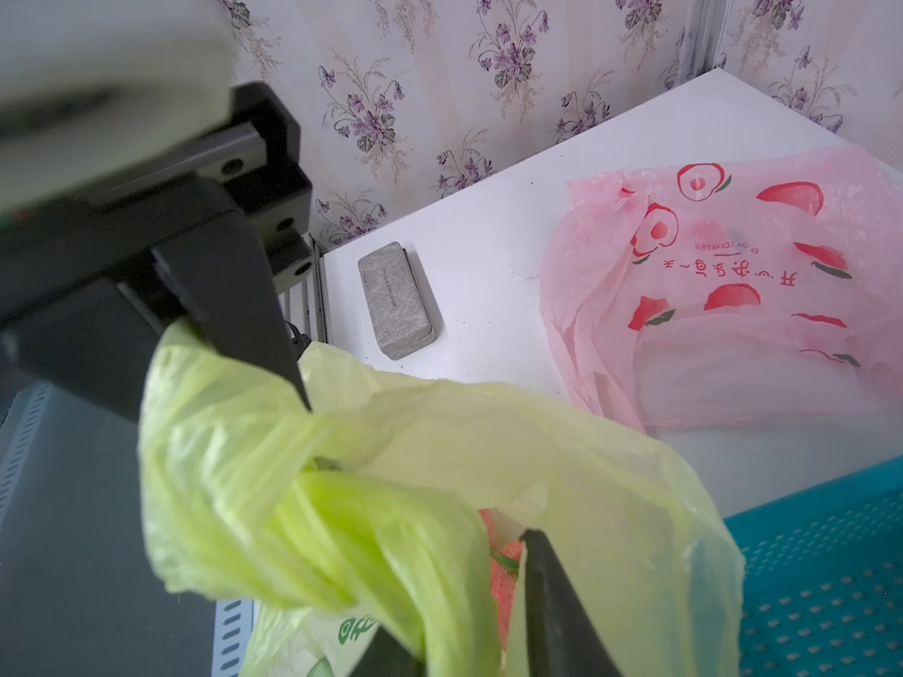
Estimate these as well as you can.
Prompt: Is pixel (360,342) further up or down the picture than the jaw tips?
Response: up

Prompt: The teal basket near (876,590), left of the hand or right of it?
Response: right

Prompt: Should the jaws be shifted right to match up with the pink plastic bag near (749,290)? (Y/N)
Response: Y

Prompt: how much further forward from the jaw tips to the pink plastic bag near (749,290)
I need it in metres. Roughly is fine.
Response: 0.32 metres

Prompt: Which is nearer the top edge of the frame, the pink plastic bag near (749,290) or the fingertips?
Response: the pink plastic bag near (749,290)

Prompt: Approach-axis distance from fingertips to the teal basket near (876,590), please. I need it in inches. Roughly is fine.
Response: 4 inches

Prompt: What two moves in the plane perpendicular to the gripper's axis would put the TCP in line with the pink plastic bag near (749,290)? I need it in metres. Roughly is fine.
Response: 0.28 metres to the right, then 0.05 metres down

